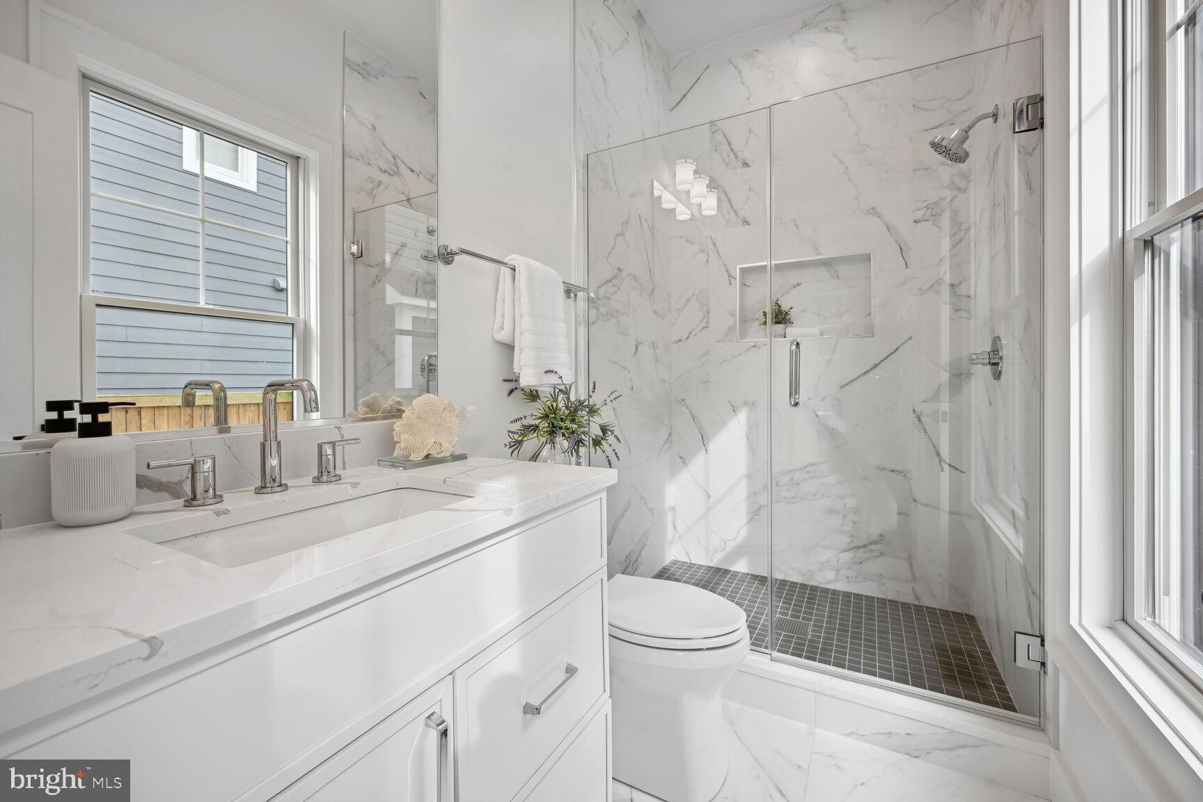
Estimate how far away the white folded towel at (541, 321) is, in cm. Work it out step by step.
Opposite edges: (529, 257), (543, 387)
Physical size ≈ 43.8 cm
Size in the image = √((543 - 529)² + (387 - 257)²) = 131 px
Focal length ≈ 470 px
Depth = focal length · physical size / size in the image = 470 · 43.8 / 131 = 157.1 cm
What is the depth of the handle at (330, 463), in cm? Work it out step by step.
Opposite edges: (318, 443), (358, 443)
Physical size ≈ 8.3 cm
Size in the image = 358 - 318 = 40 px
Depth = focal length · physical size / size in the image = 470 · 8.3 / 40 = 97.5 cm
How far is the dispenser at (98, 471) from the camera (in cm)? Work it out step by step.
Opposite edges: (95, 400), (95, 525)
Physical size ≈ 17.4 cm
Size in the image = 525 - 400 = 125 px
Depth = focal length · physical size / size in the image = 470 · 17.4 / 125 = 65.4 cm
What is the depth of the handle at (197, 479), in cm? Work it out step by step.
Opposite edges: (146, 468), (215, 468)
Physical size ≈ 10.8 cm
Size in the image = 215 - 146 = 69 px
Depth = focal length · physical size / size in the image = 470 · 10.8 / 69 = 73.6 cm
